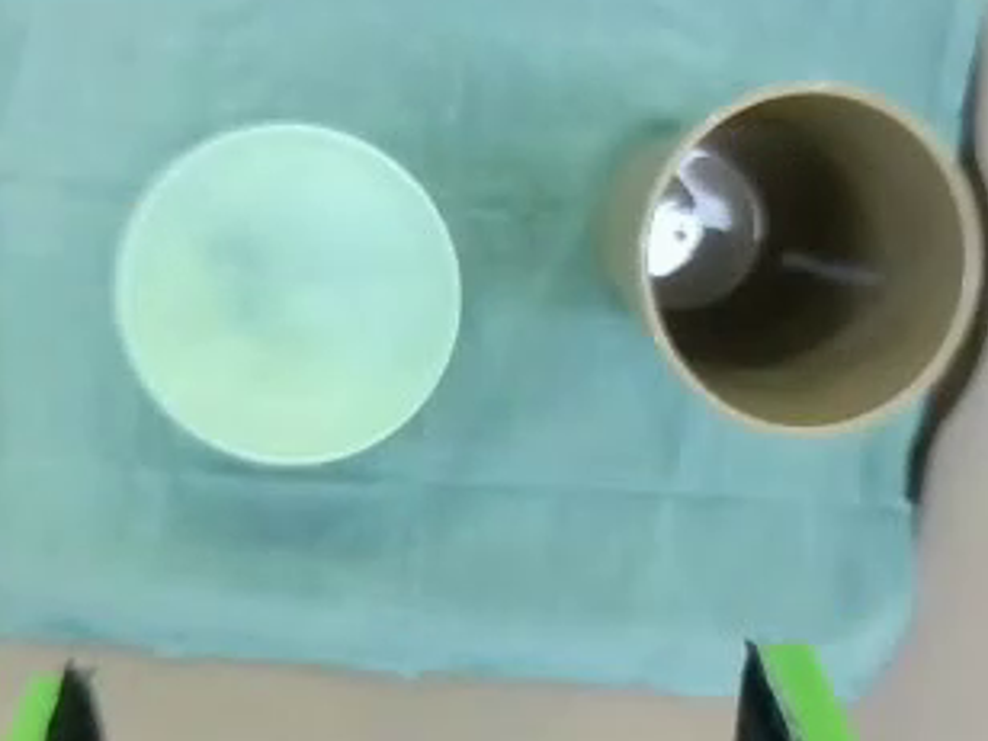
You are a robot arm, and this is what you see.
- Is the width of the pale green bowl at (x=287, y=293) over 8.5 in?
- no
- Tell me: right or left, which way does the pale green bowl at (x=287, y=293) have to move to be centred across the width of the photo?
- right
